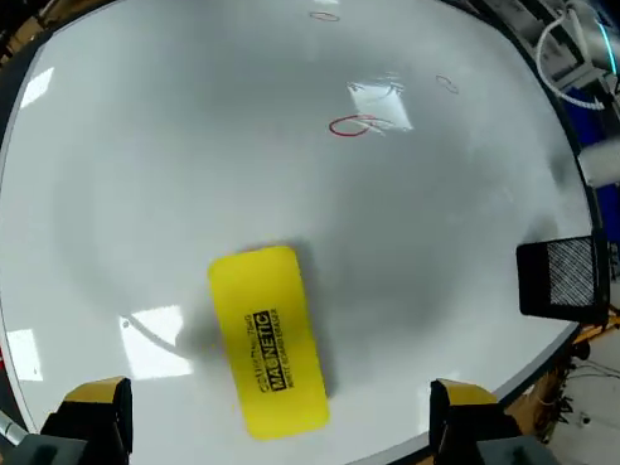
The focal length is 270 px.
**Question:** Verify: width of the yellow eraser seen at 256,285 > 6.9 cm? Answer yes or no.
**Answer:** no

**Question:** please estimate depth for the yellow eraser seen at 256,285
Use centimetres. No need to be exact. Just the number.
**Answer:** 14

